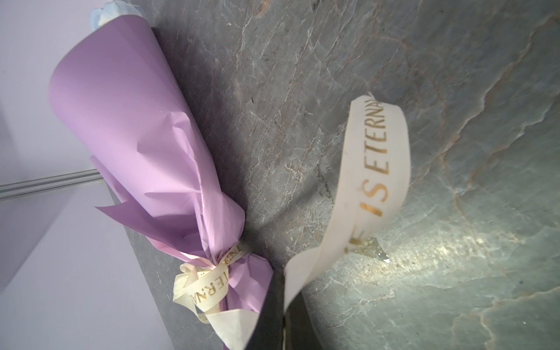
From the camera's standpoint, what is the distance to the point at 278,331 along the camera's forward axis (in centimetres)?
6.2

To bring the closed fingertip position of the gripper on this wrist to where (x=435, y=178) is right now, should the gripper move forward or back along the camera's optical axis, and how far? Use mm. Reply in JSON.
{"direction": "forward", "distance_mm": 30}

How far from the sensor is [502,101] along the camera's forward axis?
10.1 centimetres

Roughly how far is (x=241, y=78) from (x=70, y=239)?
80.1cm

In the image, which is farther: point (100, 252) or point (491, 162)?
point (100, 252)

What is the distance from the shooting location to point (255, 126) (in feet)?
0.676

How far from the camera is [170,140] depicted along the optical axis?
0.166 metres

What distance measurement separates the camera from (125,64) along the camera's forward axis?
160mm

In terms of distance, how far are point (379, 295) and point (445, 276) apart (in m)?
0.052

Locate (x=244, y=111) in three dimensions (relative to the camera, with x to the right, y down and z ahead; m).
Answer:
(-0.041, -0.058, 0.211)

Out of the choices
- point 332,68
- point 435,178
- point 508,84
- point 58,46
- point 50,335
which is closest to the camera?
point 508,84

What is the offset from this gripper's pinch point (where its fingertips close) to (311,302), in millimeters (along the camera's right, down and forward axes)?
(31, 83, 116)

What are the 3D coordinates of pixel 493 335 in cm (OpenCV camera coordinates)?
(13.1, 9.8, 12.3)

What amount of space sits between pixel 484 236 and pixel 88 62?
289mm

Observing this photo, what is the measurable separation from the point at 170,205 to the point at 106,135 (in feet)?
0.310

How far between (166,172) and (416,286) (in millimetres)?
212

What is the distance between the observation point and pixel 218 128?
0.243 meters

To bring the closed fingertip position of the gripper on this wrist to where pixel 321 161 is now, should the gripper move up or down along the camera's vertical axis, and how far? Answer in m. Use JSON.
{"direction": "up", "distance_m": 0.056}

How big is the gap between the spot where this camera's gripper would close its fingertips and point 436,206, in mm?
108

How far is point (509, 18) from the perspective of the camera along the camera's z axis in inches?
3.70

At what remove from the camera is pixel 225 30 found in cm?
20.5

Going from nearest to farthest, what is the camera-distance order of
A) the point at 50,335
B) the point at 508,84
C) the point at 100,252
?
1. the point at 508,84
2. the point at 50,335
3. the point at 100,252

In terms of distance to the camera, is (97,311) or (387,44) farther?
(97,311)

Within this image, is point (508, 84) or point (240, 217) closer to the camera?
point (508, 84)

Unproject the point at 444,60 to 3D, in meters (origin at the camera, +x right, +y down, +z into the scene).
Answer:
(0.091, -0.057, 0.110)

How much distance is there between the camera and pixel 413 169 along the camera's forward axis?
130mm

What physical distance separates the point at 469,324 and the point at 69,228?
946mm
